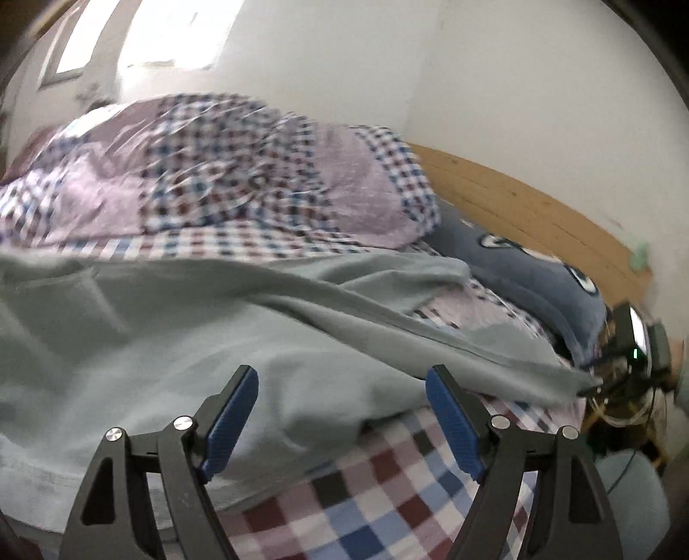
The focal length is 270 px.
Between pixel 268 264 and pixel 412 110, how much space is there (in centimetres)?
150.2

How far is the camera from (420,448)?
0.646 feet

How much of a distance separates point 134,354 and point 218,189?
48.0 centimetres

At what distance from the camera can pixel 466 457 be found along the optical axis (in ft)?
0.221

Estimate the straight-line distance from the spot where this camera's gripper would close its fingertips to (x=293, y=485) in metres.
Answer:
0.097

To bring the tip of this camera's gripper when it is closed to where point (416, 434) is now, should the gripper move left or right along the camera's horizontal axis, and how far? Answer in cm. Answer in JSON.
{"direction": "right", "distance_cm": 7.0}

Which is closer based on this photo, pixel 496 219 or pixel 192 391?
pixel 192 391

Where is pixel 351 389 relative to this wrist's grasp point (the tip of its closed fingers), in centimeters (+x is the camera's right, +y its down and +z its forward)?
(0.9, 2.9, 4.9)

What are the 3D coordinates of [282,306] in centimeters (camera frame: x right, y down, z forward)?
(-6.1, 0.9, 28.4)

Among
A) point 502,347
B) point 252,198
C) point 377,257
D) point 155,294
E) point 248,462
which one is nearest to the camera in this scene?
point 248,462

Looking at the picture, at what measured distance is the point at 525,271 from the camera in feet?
2.023

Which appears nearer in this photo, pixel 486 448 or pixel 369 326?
pixel 486 448

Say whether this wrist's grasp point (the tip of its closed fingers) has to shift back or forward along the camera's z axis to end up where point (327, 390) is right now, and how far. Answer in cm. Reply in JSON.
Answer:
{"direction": "forward", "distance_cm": 4.4}

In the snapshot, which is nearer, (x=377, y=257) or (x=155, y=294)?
(x=155, y=294)

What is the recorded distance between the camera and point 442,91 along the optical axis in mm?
1084

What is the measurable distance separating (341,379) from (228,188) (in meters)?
0.582

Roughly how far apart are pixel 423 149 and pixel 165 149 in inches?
48.38

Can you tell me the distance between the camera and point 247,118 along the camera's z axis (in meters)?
0.661

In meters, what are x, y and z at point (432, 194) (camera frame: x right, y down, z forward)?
(0.312, -0.345, 0.796)

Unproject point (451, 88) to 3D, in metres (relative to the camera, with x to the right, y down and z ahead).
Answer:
(0.626, -1.175, 1.028)

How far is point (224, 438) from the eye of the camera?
0.238ft

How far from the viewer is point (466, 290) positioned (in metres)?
0.643

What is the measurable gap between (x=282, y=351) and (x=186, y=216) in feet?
1.481

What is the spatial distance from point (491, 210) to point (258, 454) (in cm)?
118.6

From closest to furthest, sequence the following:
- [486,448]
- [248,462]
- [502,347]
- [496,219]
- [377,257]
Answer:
[486,448], [248,462], [502,347], [377,257], [496,219]

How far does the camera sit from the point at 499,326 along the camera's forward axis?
1.542 feet

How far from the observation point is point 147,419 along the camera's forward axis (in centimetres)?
13.7
